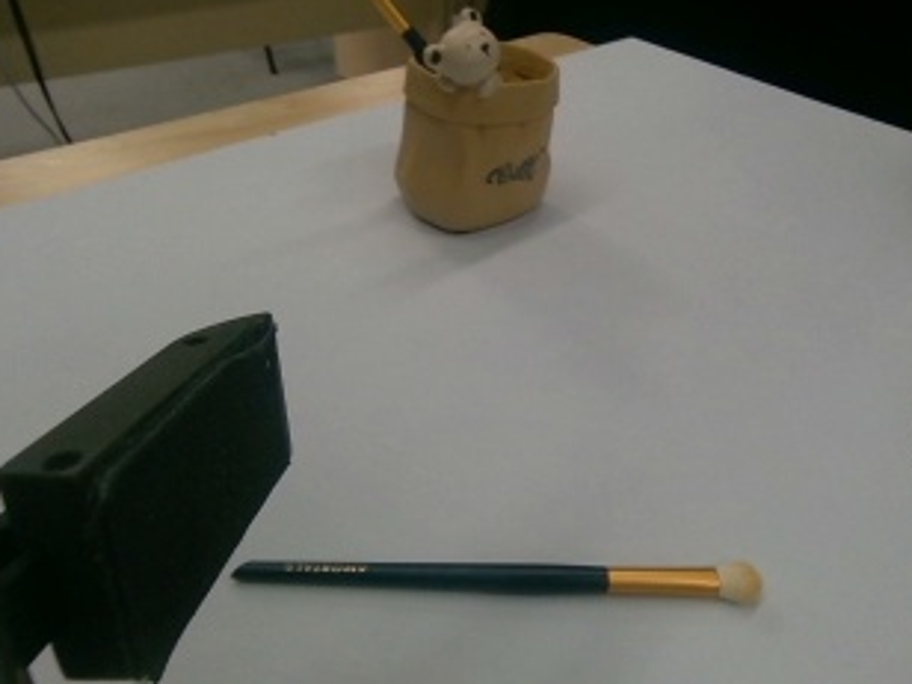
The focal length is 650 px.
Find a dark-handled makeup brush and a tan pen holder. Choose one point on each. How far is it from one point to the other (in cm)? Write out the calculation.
Dark-handled makeup brush: pixel (729, 581), depth ≈ 19.5 cm
Tan pen holder: pixel (472, 158), depth ≈ 31.4 cm
Difference in the image plane ≈ 18.4 cm
Depth difference = 31.4 - 19.5 = 11.9 cm
Straight-line distance = √(difference in the image plane² + depth difference²) = √(18.4² + 11.9²) = 21.9 cm
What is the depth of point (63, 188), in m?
0.37
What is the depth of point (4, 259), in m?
0.29
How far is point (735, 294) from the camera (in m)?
0.33
